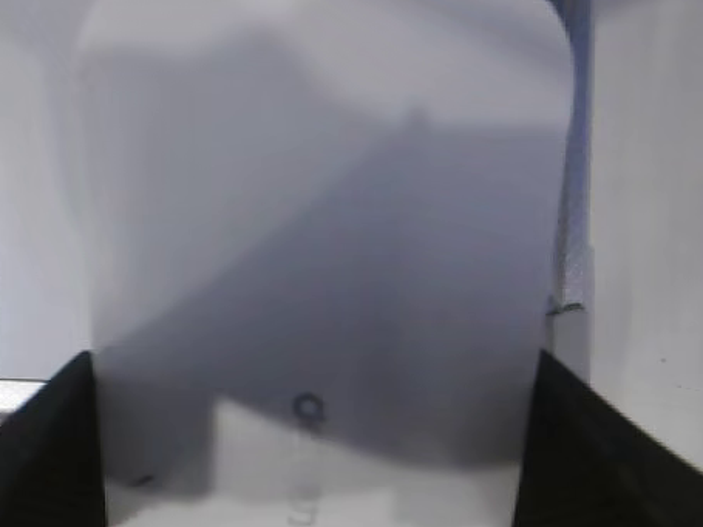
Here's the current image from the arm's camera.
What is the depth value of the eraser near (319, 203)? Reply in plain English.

I'd estimate 9.6 cm.

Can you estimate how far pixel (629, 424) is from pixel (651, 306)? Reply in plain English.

13.9 cm

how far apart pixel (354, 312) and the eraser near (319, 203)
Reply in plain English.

About 1.6 cm apart.

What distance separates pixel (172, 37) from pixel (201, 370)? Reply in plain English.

Just about 4.4 cm.

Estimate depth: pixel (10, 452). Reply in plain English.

About 8.6 cm from the camera.

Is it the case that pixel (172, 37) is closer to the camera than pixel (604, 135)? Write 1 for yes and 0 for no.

1

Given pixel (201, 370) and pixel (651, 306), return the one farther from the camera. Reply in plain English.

Pixel (651, 306) is more distant.

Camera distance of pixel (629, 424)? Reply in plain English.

The camera is 9.6 cm from pixel (629, 424).

